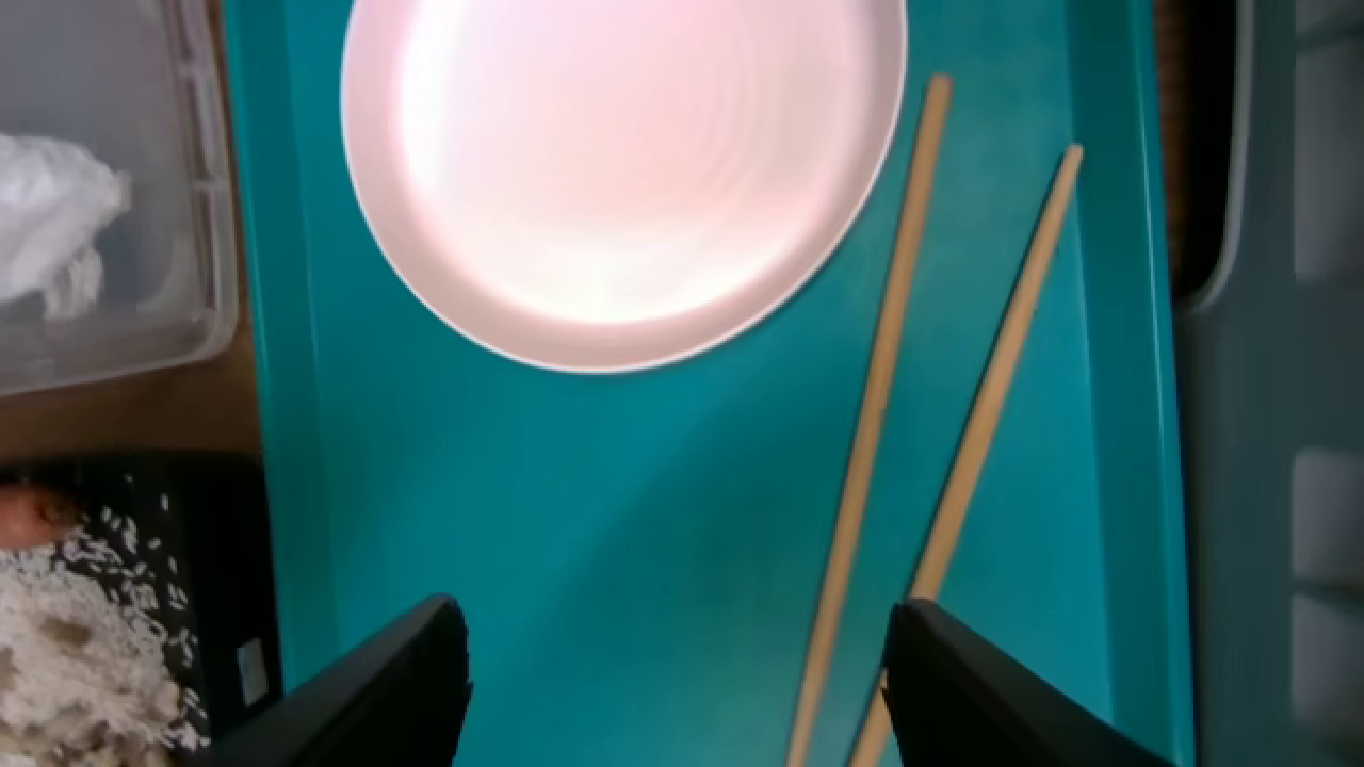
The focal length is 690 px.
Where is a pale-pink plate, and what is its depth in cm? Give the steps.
Position in the image: (619, 150)
Opposite edges: (354, 186), (870, 186)
Apparent size = 870 - 354 = 516 px
Real size ≈ 17.4 cm
Distance from the camera = focal length * real size / apparent size = 690 * 17.4 / 516 = 23.3 cm
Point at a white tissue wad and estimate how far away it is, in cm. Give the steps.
Position in the image: (65, 194)
Opposite edges: (65, 143), (65, 318)
Apparent size = 318 - 143 = 175 px
Real size ≈ 7.0 cm
Distance from the camera = focal length * real size / apparent size = 690 * 7.0 / 175 = 27.6 cm
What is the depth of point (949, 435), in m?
0.215
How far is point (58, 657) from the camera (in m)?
0.297
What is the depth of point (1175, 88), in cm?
19.1
